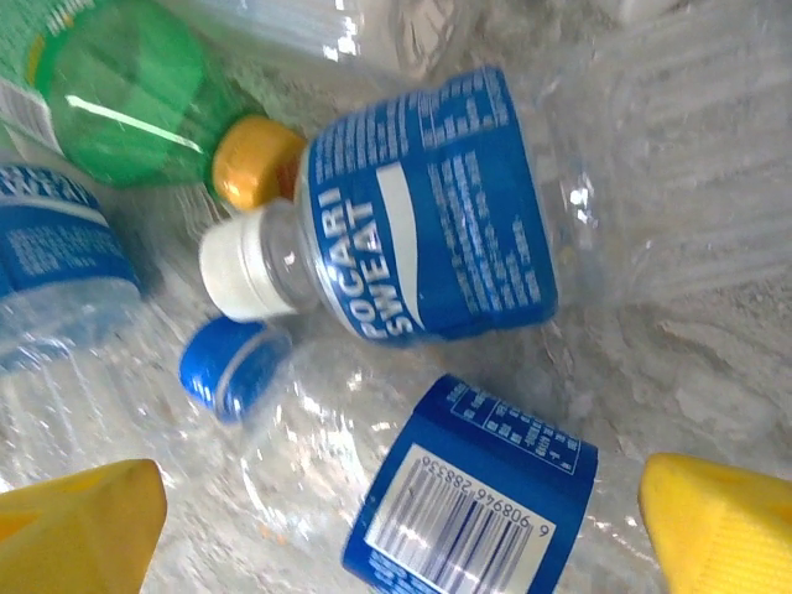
If the Pocari bottle @ 493,498 were shoved straight toward the green bottle @ 108,81, which way would it slide in the camera's view, left or right?
A: left B: right
A

With x increasing toward the image's left edge, which of the green bottle @ 108,81 or the Pocari bottle @ 493,498 has the larger x?
A: the Pocari bottle B: the green bottle
B

Starting a slow downward pan at the top of the picture, which would a viewer see before the other: the Pocari bottle @ 493,498 or the green bottle @ 108,81?
A: the Pocari bottle B: the green bottle
B

If this photo were flipped upside down, would the Pocari bottle @ 493,498 appear below the green bottle @ 108,81?
A: no B: yes
A

